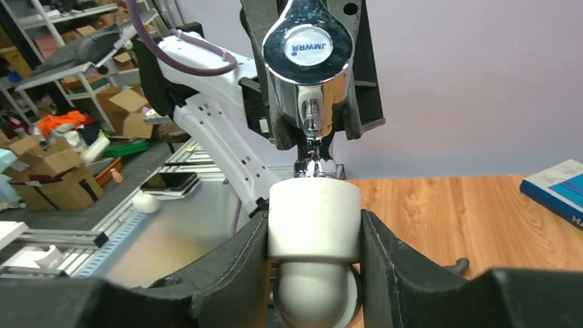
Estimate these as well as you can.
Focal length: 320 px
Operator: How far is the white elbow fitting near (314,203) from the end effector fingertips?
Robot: 3.4 cm
